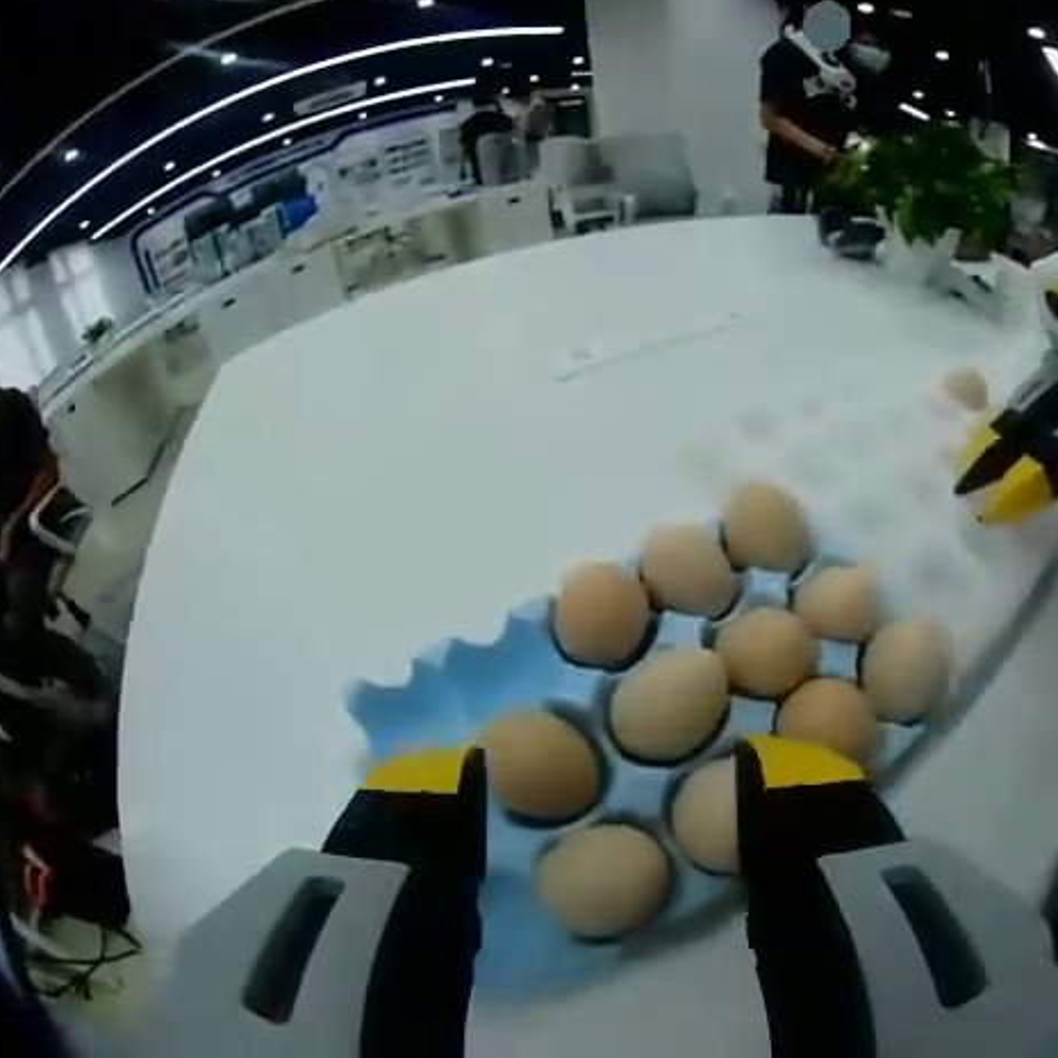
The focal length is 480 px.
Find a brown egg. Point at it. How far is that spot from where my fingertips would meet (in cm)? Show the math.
Where the fingertips would meet: pixel (591, 707), depth ≈ 12.4 cm
Brown egg: pixel (601, 608), depth ≈ 19.4 cm
Ahead = object depth - fingertip depth = 19.4 - 12.4 = 7.0 cm
Right of the fingertips ≈ 0.3 cm
Down from the fingertips ≈ -1.5 cm
Distance = √(ahead² + right² + down²) = √(7.0² + 0.3² + (-1.5)²) = 7.2 cm
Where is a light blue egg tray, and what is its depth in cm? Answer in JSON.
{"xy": [460, 683], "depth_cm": 19.8}
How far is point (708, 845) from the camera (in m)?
0.125
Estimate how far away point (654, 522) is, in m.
0.296
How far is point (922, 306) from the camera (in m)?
0.579
